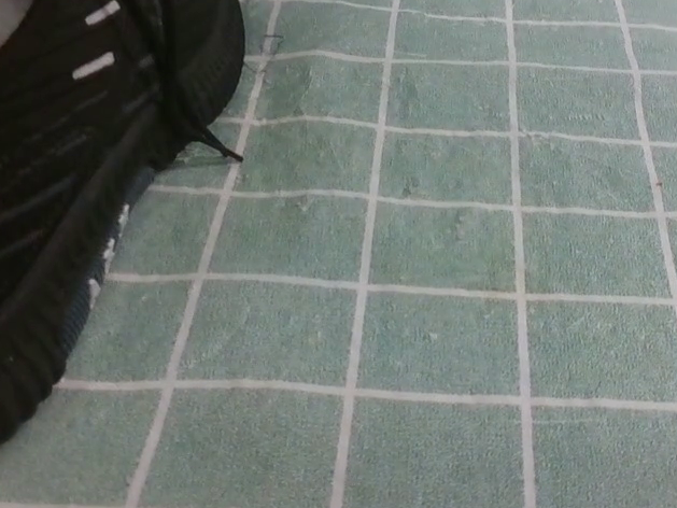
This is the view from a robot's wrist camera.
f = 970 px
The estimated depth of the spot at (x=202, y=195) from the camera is 13.2 in.
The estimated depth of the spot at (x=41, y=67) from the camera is 10.2 in.
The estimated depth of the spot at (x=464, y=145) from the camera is 13.8 in.
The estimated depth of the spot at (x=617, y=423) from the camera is 10.2 in.
